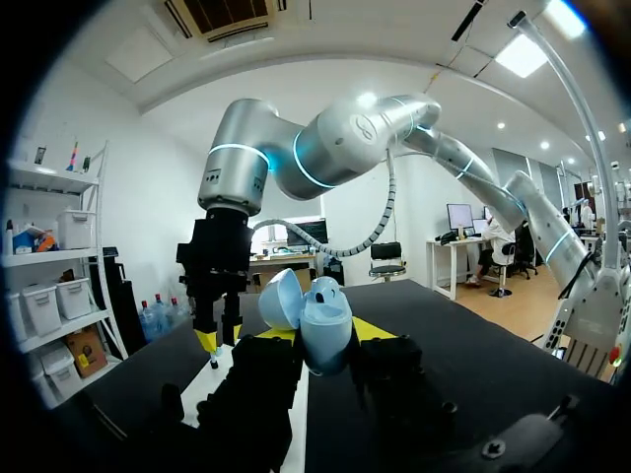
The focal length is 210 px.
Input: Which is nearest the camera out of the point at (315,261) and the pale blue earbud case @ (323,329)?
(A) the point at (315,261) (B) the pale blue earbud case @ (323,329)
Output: (B)
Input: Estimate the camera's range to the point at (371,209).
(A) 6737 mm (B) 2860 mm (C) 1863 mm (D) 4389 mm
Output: (B)
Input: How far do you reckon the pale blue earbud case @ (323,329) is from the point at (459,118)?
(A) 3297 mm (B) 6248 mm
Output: (A)
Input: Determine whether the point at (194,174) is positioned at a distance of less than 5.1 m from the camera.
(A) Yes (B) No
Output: (A)
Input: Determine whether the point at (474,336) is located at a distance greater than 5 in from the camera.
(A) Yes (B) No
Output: (A)
